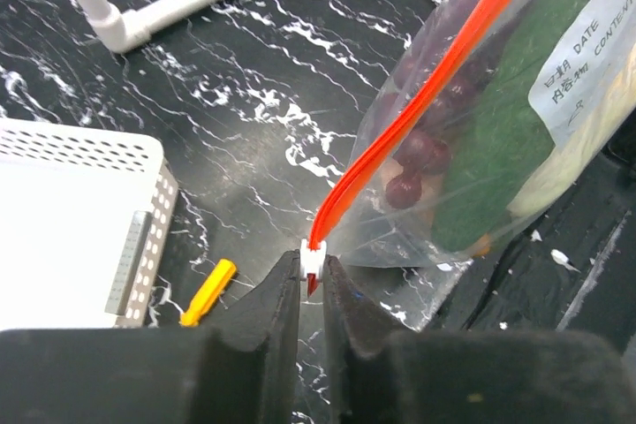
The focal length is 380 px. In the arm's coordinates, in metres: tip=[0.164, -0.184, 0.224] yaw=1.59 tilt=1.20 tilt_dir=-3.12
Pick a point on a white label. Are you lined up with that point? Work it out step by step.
White label: at (581, 66)
Going straight down, the gripper lands at: (310, 261)
Error right in the picture ≈ 0.114 m
Error up in the picture ≈ 0.079 m
Picture right, in the arm's axes = (cos(yaw), sin(yaw)) = (cos(1.59), sin(1.59)) = (-0.019, 1.000)
Picture up, in the arm's axes = (-sin(yaw), cos(yaw)) = (-1.000, -0.019)
Move = error right * picture right + error up * picture up = 0.114 * (-0.019, 1.000) + 0.079 * (-1.000, -0.019) = (-0.081, 0.112) m
New position = tip + move = (0.164, -0.184) + (-0.081, 0.112) = (0.083, -0.072) m
Distance to move = sqrt((-0.081)^2 + 0.112^2) = 0.138 m
Lined up (within 0.02 m)? 0.138 >= 0.02, so no
